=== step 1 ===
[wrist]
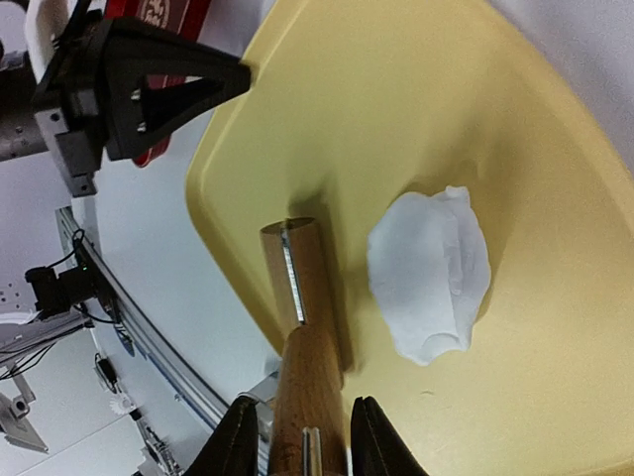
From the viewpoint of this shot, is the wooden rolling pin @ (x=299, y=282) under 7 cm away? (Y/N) N
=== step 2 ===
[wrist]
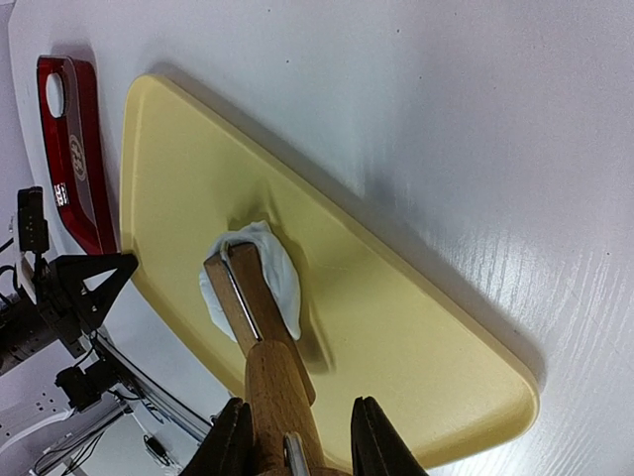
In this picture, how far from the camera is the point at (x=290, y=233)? Its depth is about 17.4 cm.
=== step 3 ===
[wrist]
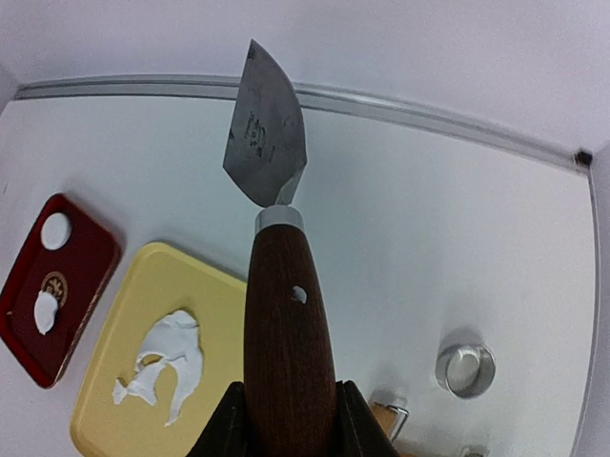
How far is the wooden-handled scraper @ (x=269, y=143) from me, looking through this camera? About 16.2 cm.
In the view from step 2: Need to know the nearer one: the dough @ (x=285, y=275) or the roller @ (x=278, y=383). Should be the roller.
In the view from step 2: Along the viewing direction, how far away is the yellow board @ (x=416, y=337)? About 15.4 cm from the camera.
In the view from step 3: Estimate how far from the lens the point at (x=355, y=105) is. It's roughly 42.5 cm from the lens.
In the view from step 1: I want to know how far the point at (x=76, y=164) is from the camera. Around 13.3 cm.
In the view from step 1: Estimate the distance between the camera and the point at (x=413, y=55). About 12.4 cm.
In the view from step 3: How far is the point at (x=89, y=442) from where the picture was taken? I'd say 30.1 cm.
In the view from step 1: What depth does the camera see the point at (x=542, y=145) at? 10.4 cm, roughly.
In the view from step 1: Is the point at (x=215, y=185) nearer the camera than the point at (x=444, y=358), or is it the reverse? I'd say the point at (x=444, y=358).
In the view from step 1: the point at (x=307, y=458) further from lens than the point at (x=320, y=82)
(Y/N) N
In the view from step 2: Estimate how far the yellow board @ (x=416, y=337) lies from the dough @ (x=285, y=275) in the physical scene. They're about 7.1 cm apart.
